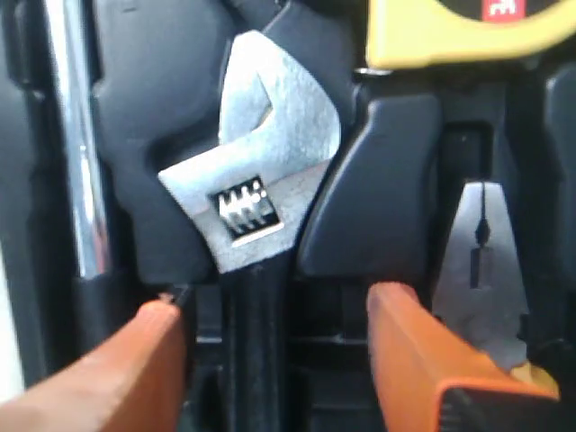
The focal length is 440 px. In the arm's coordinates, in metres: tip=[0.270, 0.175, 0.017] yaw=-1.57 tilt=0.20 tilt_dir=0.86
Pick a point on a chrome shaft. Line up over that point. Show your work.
Chrome shaft: at (76, 180)
Spot straight below the gripper: (284, 316)
Offset right in the picture ≈ -0.057 m
Offset up in the picture ≈ 0.035 m
Picture right, in the arm's axes = (cos(yaw), sin(yaw)) = (cos(-1.57), sin(-1.57)) = (0.001, -1.000)
Picture up, in the arm's axes = (-sin(yaw), cos(yaw)) = (1.000, 0.001)
Move = offset right * picture right + offset up * picture up = -0.057 * (0.001, -1.000) + 0.035 * (1.000, 0.001) = (0.035, 0.057) m
Goal = tip + move = (0.270, 0.175) + (0.035, 0.057) = (0.305, 0.232) m
Length of the move = sqrt(0.035^2 + 0.057^2) = 0.067 m
Lined up to begin with (within 0.02 m)? 0.067 >= 0.02, so no
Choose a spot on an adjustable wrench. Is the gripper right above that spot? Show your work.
Adjustable wrench: at (256, 193)
Spot straight below the gripper: (284, 316)
Offset right in the picture ≈ -0.008 m
Offset up in the picture ≈ 0.034 m
Picture right, in the arm's axes = (cos(yaw), sin(yaw)) = (cos(-1.57), sin(-1.57)) = (0.001, -1.000)
Picture up, in the arm's axes = (-sin(yaw), cos(yaw)) = (1.000, 0.001)
Move = offset right * picture right + offset up * picture up = -0.008 * (0.001, -1.000) + 0.034 * (1.000, 0.001) = (0.034, 0.008) m
Goal = tip + move = (0.270, 0.175) + (0.034, 0.008) = (0.304, 0.183) m
Length of the move = sqrt(0.034^2 + 0.008^2) = 0.035 m
Lined up (within 0.02 m)? 0.035 >= 0.02, so no
